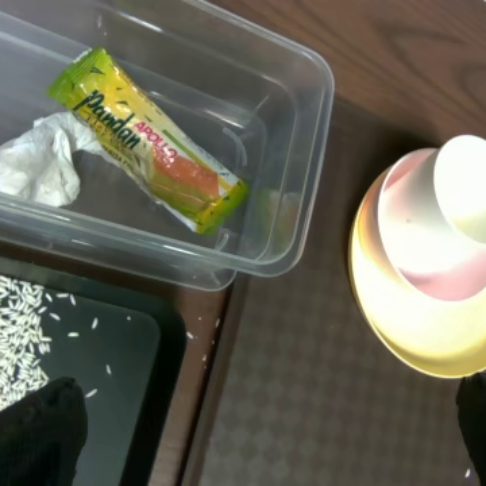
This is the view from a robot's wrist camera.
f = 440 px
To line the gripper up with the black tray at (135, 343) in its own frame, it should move 8.8 centimeters left and 11.3 centimeters down.
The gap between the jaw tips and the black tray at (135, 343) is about 21.4 centimeters.
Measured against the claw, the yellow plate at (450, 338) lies right.
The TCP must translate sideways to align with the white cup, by 12.2 centimeters right.
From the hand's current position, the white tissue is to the left.
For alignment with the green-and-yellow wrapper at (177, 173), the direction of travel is left.
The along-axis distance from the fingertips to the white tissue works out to 16.9 centimeters.
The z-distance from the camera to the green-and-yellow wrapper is 29.8 centimeters.
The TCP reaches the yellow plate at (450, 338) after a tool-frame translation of 15.4 centimeters right, 16.5 centimeters down and 23.0 centimeters forward.
